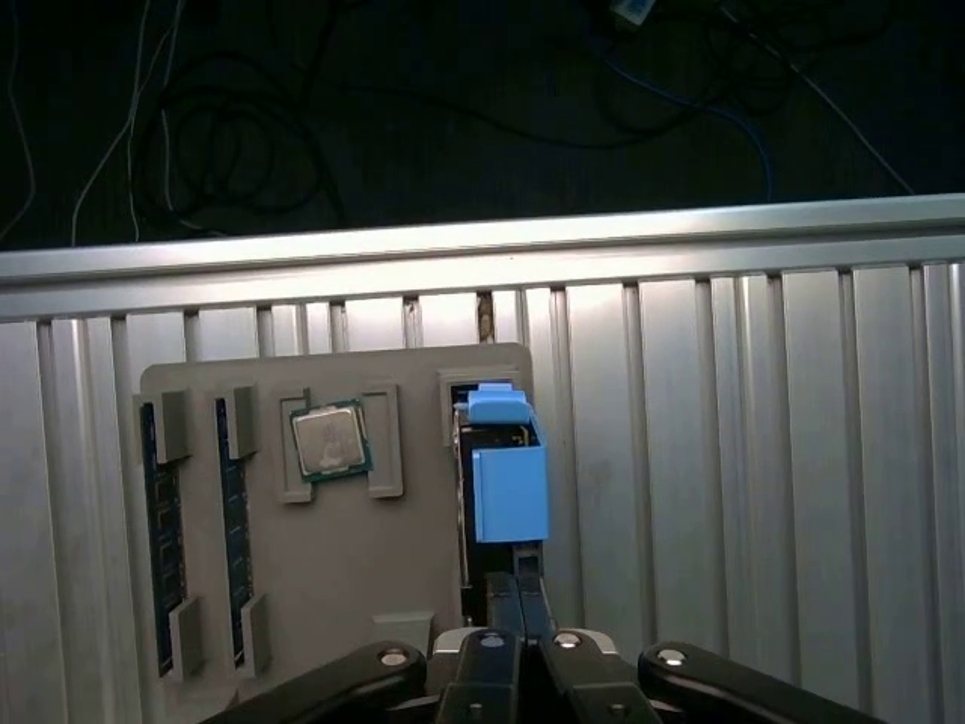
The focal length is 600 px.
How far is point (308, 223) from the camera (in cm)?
115.1
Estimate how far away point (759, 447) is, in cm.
32.8
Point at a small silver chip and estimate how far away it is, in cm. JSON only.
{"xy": [329, 433], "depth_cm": 30.4}
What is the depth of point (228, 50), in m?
1.146
